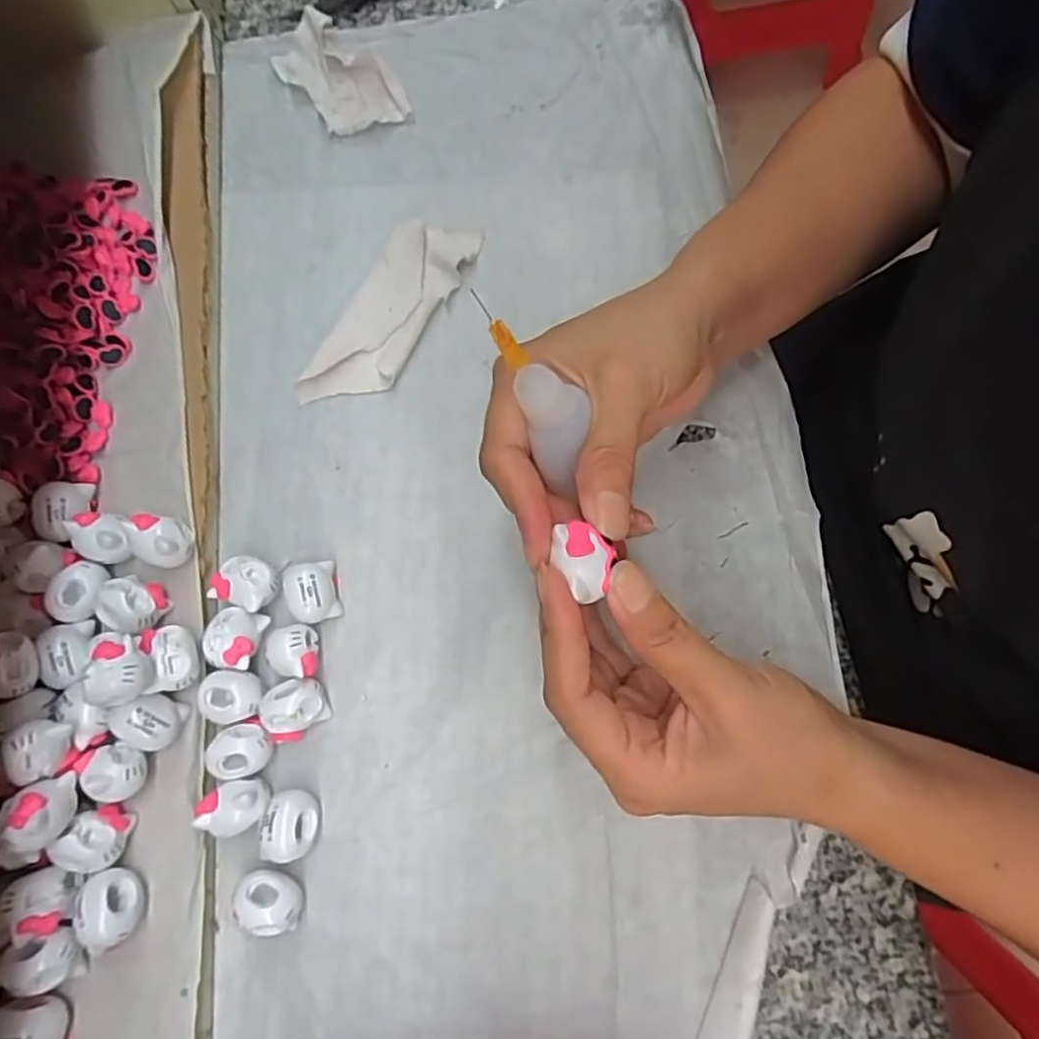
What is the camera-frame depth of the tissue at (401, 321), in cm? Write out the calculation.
Edges: (422, 221), (303, 404)
Real span across the line of sight ~ 10.6 cm
Span in the image = sqrt((422 - 303)**2 + (404 - 221)**2) = 218 px
Focal length ~ 680 px
Depth = focal length * real span / span in the image = 680 * 10.6 / 218 = 33.1 cm
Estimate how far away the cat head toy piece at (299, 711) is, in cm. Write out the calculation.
Edges: (258, 710), (331, 710)
Real span across the line of sight ~ 3.0 cm
Span in the image = 331 - 258 = 73 px
Depth = focal length * real span / span in the image = 680 * 3.0 / 73 = 27.9 cm
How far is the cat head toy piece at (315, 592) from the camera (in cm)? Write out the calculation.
Edges: (313, 561), (313, 624)
Real span across the line of sight ~ 2.7 cm
Span in the image = 624 - 561 = 63 px
Depth = focal length * real span / span in the image = 680 * 2.7 / 63 = 29.1 cm
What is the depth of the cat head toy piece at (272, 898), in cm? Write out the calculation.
Edges: (232, 902), (304, 902)
Real span across the line of sight ~ 2.7 cm
Span in the image = 304 - 232 = 72 px
Depth = focal length * real span / span in the image = 680 * 2.7 / 72 = 25.5 cm
